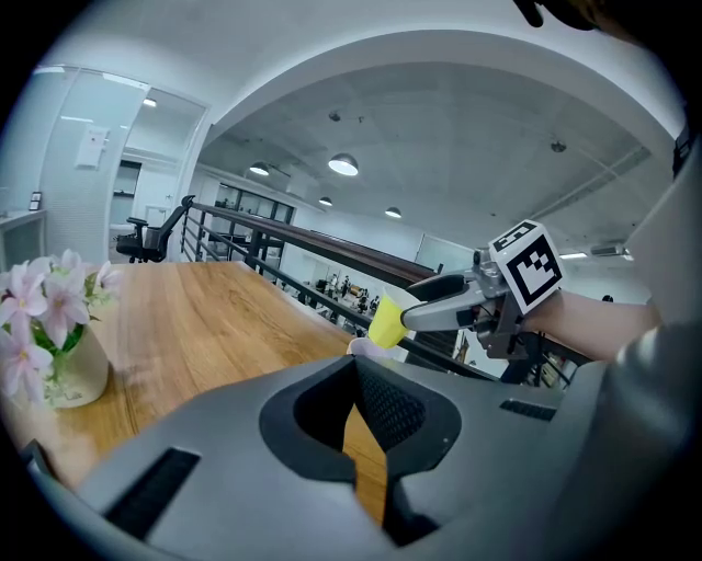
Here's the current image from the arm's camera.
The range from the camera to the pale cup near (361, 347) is 28.9cm.
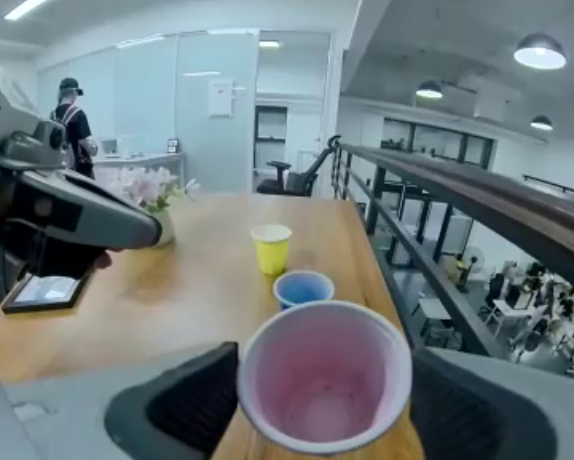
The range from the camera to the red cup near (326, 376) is 10.7cm.
